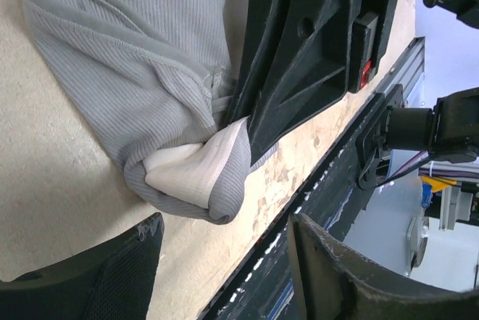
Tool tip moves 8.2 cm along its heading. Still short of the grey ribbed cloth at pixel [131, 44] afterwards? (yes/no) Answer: No.
